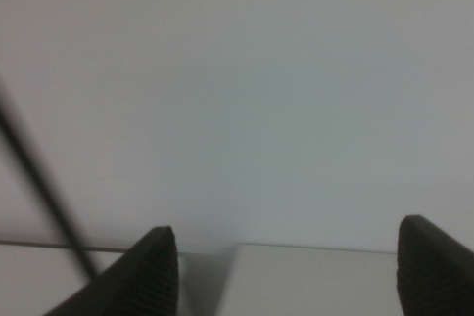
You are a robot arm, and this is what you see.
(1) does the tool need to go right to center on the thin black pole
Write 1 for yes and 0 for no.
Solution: 0
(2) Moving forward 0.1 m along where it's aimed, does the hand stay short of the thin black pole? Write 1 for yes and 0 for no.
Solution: 1
